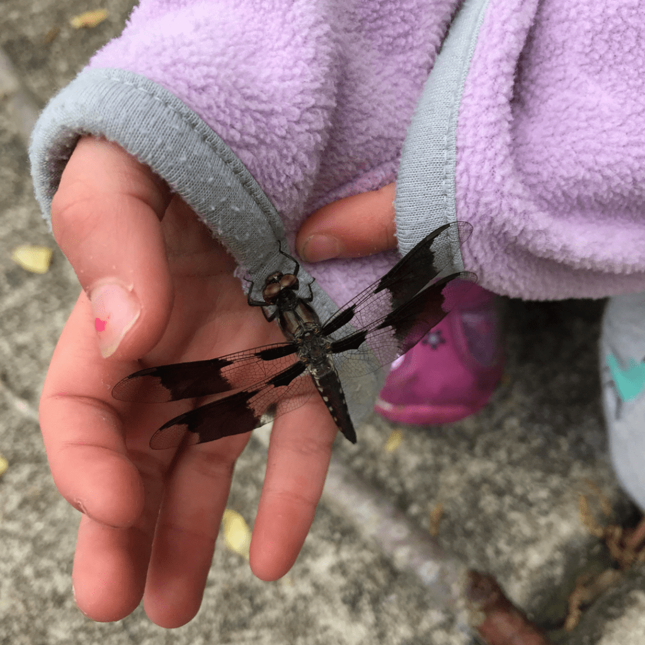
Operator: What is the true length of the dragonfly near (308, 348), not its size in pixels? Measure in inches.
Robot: around 2.8 inches
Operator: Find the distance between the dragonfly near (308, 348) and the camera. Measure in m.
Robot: around 0.167 metres
